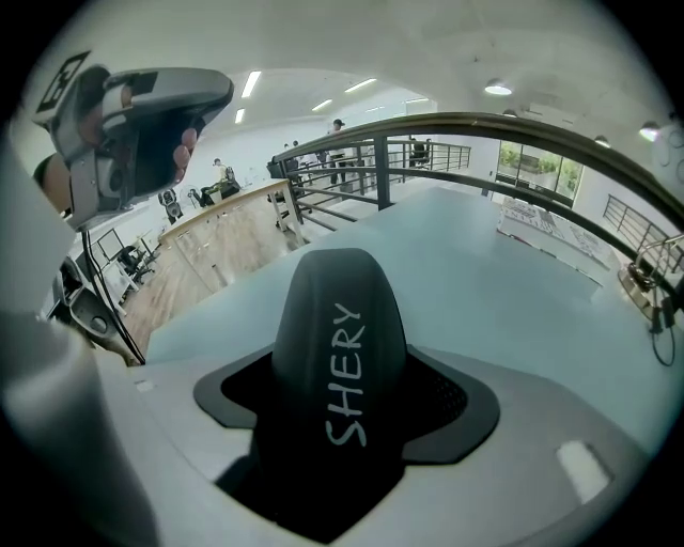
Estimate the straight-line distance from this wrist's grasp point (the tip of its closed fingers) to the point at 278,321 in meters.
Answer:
0.079

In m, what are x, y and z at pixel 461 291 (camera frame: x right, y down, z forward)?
(0.130, 0.028, 0.152)

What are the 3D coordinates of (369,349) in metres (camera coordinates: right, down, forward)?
(0.015, 0.047, 0.083)

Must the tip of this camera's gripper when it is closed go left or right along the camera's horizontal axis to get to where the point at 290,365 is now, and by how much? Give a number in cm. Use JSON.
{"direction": "left", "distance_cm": 2.4}

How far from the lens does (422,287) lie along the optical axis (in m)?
0.166

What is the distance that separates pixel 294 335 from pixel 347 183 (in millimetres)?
2859

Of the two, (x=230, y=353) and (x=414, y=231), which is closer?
(x=230, y=353)

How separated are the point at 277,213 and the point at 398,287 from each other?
7.289ft

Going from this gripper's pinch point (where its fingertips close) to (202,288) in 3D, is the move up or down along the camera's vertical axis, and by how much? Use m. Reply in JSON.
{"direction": "down", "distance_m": 0.207}

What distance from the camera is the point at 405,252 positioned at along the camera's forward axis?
21.7 cm

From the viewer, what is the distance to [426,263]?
0.638 ft

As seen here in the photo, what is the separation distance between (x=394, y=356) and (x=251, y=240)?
8.314 ft

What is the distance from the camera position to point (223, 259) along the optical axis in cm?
189.1

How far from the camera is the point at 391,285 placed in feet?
0.575

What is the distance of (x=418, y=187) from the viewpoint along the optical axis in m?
2.990

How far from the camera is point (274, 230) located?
231.0 cm

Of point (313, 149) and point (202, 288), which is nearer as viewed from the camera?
point (313, 149)

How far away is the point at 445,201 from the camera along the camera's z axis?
0.353 m

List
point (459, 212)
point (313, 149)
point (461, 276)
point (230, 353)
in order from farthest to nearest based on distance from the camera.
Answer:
point (313, 149), point (459, 212), point (461, 276), point (230, 353)

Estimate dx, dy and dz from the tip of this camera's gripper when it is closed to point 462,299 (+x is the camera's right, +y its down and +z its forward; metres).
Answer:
(0.132, -0.018, 0.037)

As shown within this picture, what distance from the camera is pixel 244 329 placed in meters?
0.150

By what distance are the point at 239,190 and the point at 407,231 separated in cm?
183.7

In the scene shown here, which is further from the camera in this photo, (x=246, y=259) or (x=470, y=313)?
(x=246, y=259)

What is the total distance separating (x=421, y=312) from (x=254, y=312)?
0.590ft

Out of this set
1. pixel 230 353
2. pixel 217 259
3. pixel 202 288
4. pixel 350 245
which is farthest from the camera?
pixel 217 259

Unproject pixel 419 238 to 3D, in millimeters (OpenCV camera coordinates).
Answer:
(122, -43, 239)

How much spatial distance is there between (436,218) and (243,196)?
4.573 ft
